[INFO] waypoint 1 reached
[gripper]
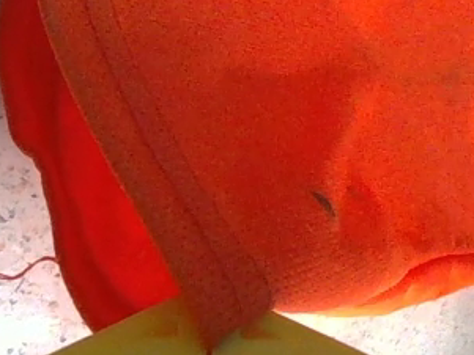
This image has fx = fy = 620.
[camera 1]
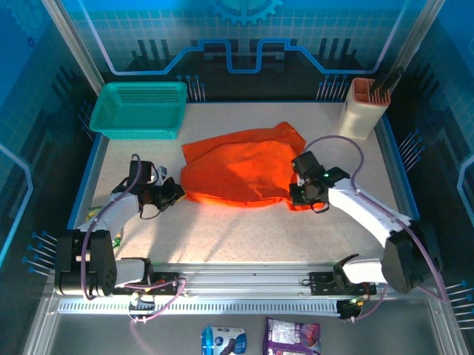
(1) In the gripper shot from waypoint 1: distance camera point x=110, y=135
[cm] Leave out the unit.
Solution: 8.6
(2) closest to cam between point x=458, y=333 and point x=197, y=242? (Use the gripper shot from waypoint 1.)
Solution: point x=197, y=242
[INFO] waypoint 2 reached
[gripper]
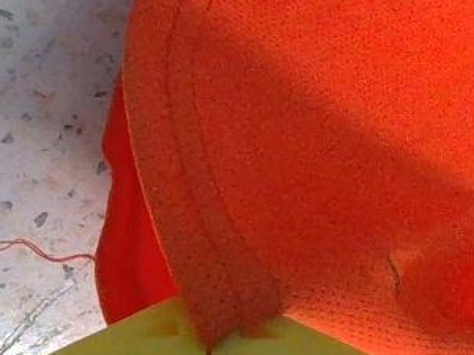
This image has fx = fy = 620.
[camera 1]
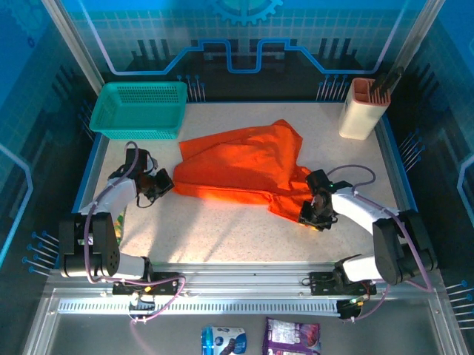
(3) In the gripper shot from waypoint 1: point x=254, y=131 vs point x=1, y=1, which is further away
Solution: point x=254, y=131
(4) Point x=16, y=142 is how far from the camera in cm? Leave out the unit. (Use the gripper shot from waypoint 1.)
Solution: 13.1
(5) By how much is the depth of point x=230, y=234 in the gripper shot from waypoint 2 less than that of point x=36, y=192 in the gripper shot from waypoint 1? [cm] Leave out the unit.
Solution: 5.3
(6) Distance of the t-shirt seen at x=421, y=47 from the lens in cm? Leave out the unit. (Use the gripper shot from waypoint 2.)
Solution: 17.6
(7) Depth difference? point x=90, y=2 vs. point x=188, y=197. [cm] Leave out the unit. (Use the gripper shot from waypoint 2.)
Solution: 3.8
